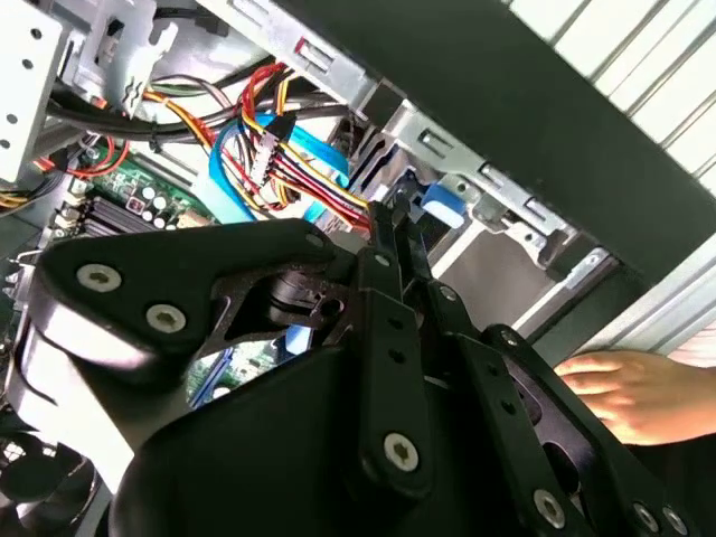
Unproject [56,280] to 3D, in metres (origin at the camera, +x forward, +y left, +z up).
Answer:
(0.066, 0.045, -0.002)

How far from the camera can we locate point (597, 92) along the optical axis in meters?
0.134

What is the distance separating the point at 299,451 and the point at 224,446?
0.44 inches

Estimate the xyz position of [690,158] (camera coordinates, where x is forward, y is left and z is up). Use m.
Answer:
(0.324, -0.247, 0.080)

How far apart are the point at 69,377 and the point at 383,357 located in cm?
5.1

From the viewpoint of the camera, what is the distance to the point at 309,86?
0.226 meters

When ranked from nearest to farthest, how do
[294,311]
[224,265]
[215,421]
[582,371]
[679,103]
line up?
[215,421] < [224,265] < [294,311] < [679,103] < [582,371]

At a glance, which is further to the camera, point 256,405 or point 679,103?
point 679,103

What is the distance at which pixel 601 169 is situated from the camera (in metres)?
0.146

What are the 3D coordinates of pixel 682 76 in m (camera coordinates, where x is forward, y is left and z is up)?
(0.295, -0.220, 0.128)

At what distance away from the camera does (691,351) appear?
0.418m

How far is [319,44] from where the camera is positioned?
0.424 ft

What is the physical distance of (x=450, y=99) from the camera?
13.5cm

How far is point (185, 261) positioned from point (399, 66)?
0.087 m

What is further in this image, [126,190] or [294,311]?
[126,190]

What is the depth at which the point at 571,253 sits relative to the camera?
0.167 meters

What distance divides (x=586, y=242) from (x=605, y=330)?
28.7 cm

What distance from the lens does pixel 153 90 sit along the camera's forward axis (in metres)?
0.267

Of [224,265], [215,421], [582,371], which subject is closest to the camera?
[215,421]

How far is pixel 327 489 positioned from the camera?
6.3cm

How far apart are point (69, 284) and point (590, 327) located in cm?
18.0

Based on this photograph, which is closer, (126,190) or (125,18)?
(125,18)

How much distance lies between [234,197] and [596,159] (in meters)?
0.117
